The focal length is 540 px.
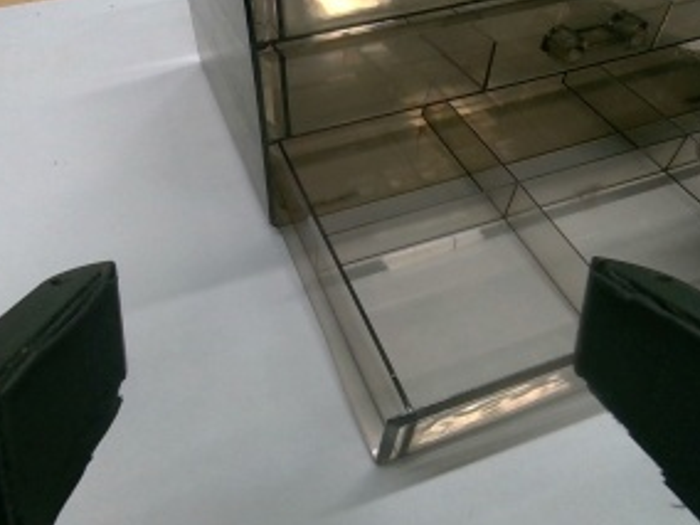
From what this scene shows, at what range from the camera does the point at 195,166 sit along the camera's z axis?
22.0 centimetres

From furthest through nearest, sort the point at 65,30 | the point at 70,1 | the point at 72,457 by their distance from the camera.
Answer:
the point at 70,1, the point at 65,30, the point at 72,457

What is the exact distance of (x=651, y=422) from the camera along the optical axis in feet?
0.26

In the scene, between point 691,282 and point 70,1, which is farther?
point 70,1

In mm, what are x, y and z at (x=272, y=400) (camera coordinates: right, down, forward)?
(-23, 40, 155)

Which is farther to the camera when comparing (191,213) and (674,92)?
(674,92)

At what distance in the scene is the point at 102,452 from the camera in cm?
14.1

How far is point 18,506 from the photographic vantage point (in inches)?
2.23

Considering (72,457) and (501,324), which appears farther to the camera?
(501,324)

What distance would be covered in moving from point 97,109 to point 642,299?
9.64 inches

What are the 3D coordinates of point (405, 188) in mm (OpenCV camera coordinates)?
(21, -29, 213)

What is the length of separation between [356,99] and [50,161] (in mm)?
141

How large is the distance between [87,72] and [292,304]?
0.19m

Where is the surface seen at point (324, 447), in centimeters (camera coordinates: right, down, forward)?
(-0.7, 5.0, 14.7)

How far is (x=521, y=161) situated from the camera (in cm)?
22.6

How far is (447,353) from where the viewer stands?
0.17 meters

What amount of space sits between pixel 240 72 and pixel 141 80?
0.405 ft

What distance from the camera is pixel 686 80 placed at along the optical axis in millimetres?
266

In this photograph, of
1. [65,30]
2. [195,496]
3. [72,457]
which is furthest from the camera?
[65,30]

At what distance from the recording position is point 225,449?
5.70 inches

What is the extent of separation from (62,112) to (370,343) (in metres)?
0.20

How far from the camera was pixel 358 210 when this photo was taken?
206 mm

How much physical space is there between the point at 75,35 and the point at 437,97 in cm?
22.8
